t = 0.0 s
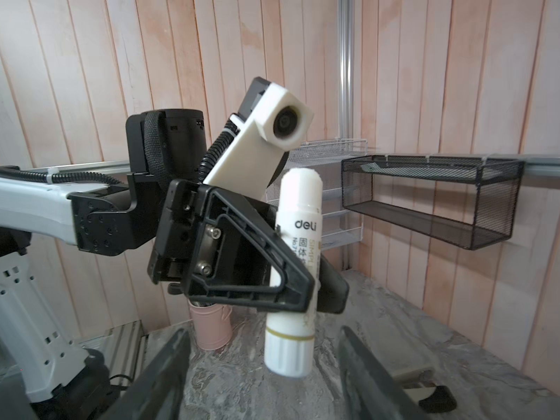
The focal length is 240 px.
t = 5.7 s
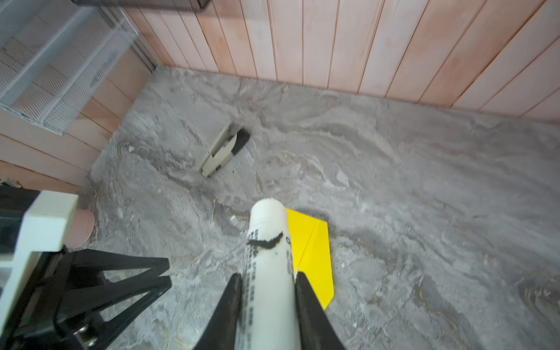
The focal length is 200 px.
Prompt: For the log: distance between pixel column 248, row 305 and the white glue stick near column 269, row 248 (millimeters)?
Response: About 25 mm.

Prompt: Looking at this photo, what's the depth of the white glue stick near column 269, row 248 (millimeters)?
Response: The camera is 95 mm from the white glue stick near column 269, row 248.

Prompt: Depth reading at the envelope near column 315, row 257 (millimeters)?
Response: I'd estimate 375 mm.

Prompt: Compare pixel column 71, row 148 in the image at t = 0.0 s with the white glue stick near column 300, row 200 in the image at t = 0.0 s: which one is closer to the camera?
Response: the white glue stick near column 300, row 200 in the image at t = 0.0 s

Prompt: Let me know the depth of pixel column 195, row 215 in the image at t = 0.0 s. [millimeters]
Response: Maybe 142 mm.

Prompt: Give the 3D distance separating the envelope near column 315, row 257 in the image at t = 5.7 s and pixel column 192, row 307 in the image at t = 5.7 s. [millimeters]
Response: approx 260 mm

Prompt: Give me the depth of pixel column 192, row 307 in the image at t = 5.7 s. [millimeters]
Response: I'd say 388 mm.

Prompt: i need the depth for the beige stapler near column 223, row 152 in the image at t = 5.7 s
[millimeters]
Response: About 477 mm.

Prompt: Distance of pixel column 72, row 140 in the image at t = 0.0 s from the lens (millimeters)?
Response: 537 mm from the camera.

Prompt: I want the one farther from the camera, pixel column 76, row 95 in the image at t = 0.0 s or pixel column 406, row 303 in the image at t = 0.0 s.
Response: My answer is pixel column 406, row 303 in the image at t = 0.0 s.

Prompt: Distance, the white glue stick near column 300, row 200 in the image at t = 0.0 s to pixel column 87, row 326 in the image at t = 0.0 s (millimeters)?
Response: It comes to 811 mm.

